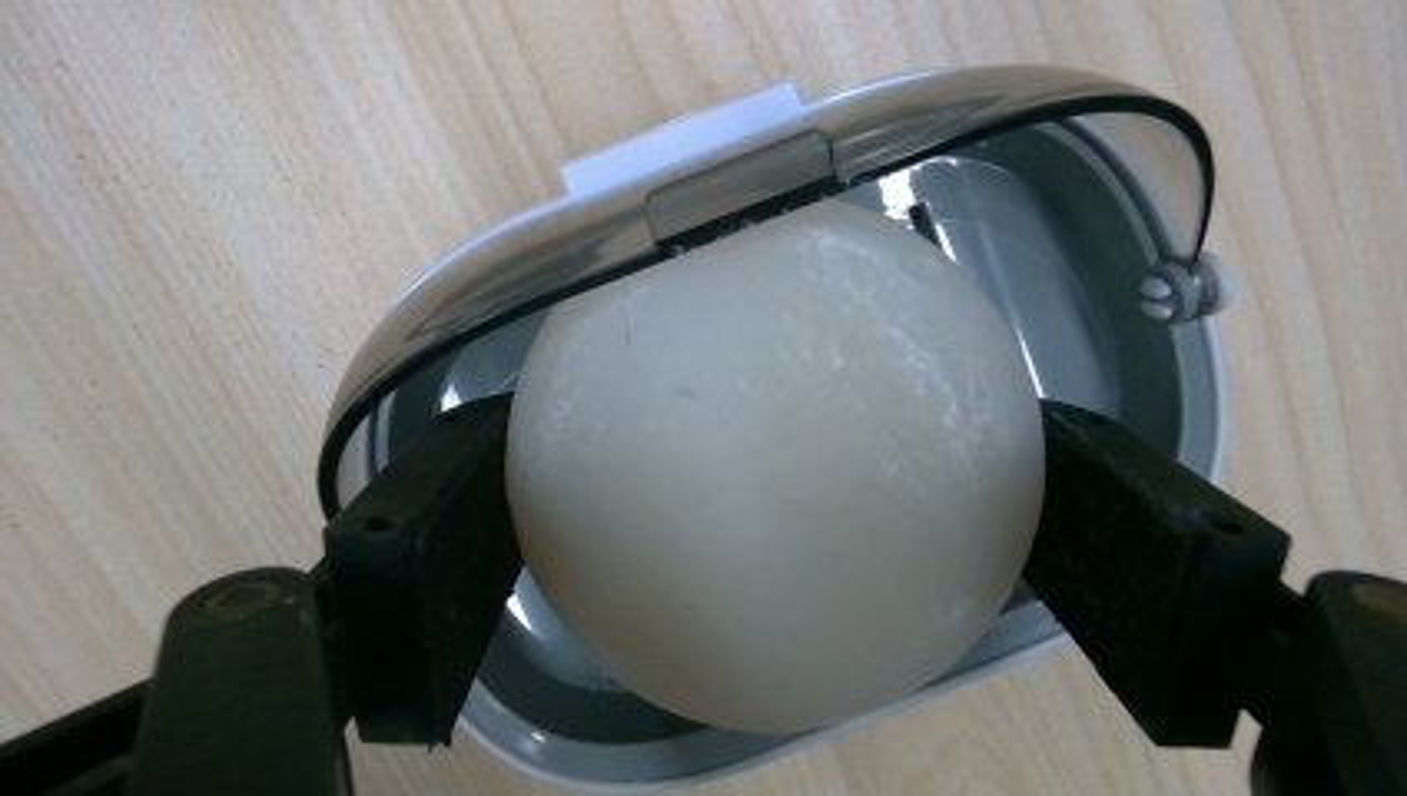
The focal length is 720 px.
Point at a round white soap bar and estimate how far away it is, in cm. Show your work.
Location: (778, 456)
Endpoints: (536, 577), (1030, 382)
Size in the image = sqrt((1030 - 536)**2 + (577 - 382)**2) = 531 px
Actual size ~ 6.0 cm
Distance from the camera = focal length * actual size / size in the image = 720 * 6.0 / 531 = 8.1 cm
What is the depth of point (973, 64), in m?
0.142
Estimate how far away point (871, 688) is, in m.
0.082
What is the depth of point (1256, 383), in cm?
16.2
